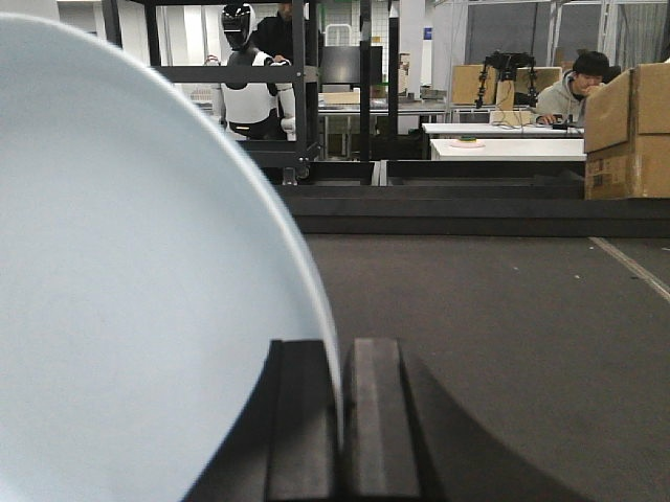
Relative to the glossy white plate at (x=137, y=294), how far back does the surface at (x=436, y=237) sit?
(A) 179 cm
(B) 100 cm
(C) 321 cm
(D) 575 cm
B
Tell me how far into the scene the surface at (x=361, y=317) sits, measured from the camera.
(A) 78 cm
(B) 50 cm
(C) 121 cm
(D) 188 cm
A
So which is further, the surface at (x=175, y=115) or the surface at (x=546, y=379)?
(A) the surface at (x=175, y=115)
(B) the surface at (x=546, y=379)
B
Give me the direct distance from the glossy white plate at (x=137, y=294) to the surface at (x=111, y=89).
(A) 10 cm
(B) 5 cm
B
Is the surface at (x=111, y=89) in excess of 8.2 cm from the lens?
(A) Yes
(B) No
A
Let me know the depth of the surface at (x=24, y=51).
(A) 13 cm
(B) 3 cm
(C) 7 cm
A
Can you tell if the surface at (x=168, y=263) is more than 20 cm away from the camera?
(A) Yes
(B) No
B
Can you estimate how far the surface at (x=175, y=115) is from the surface at (x=436, y=237)?
(A) 61 cm
(B) 105 cm
(C) 36 cm
(D) 21 cm
B
